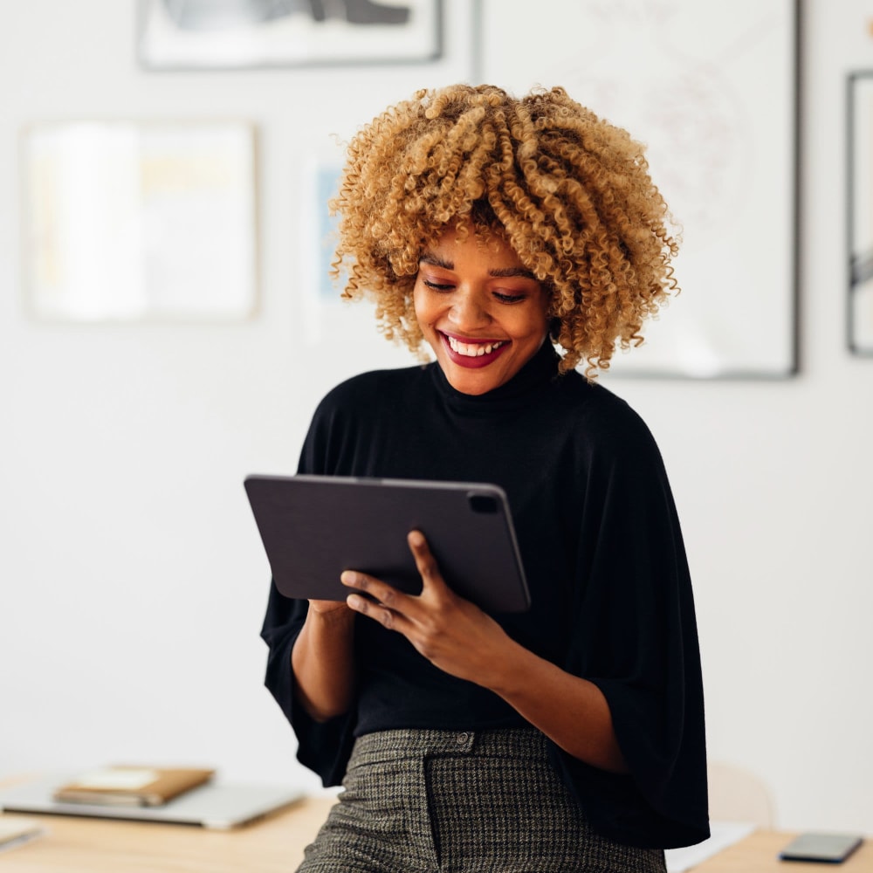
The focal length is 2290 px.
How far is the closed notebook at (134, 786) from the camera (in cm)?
319.7
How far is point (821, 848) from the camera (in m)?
3.006
